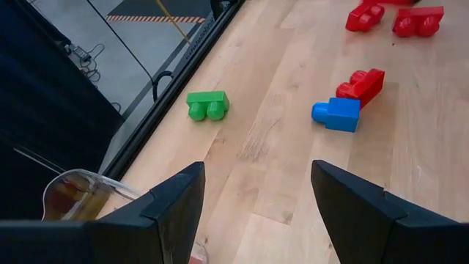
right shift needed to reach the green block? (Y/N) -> N
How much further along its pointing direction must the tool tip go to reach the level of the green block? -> 27.5 centimeters
